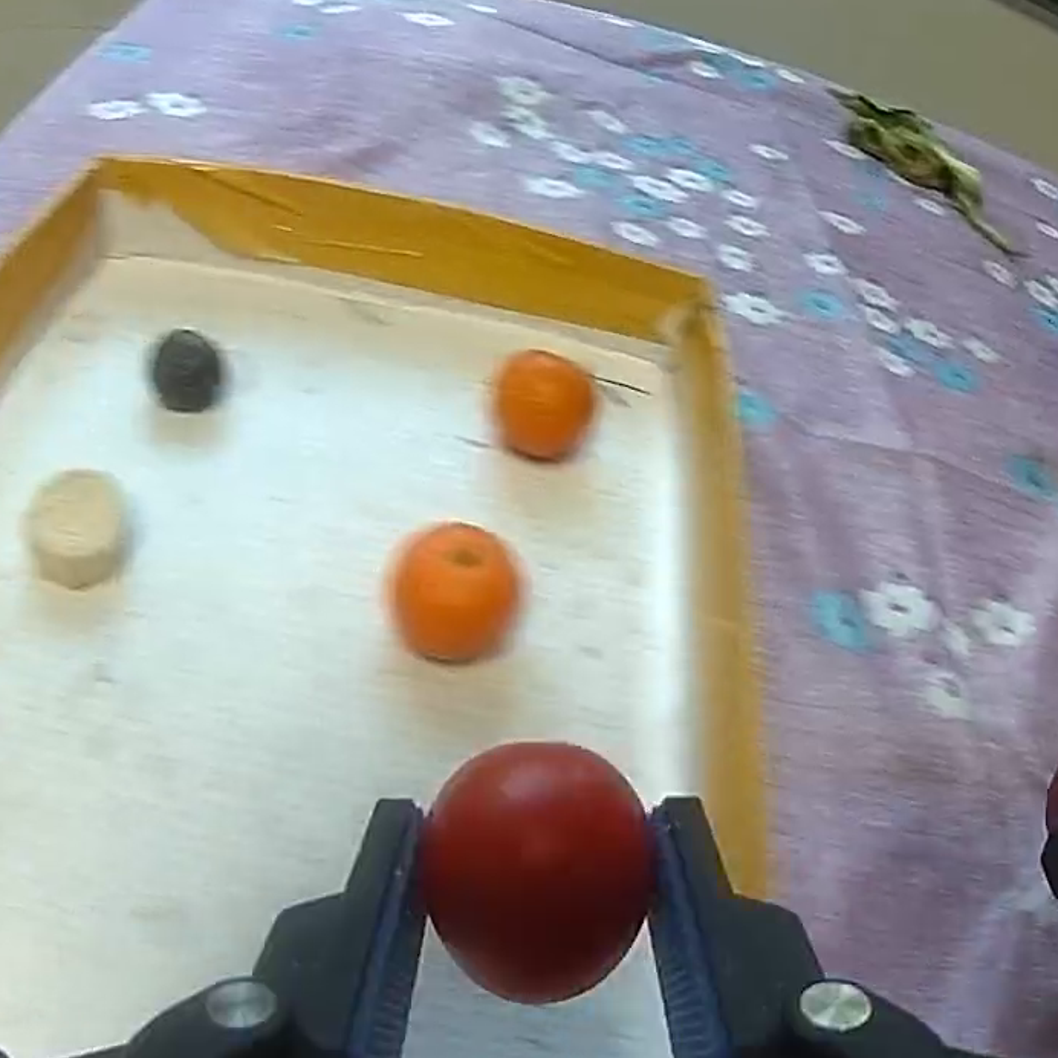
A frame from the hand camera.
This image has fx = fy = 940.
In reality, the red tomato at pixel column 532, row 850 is 28 millimeters wide.
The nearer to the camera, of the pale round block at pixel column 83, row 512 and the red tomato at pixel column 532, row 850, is the red tomato.
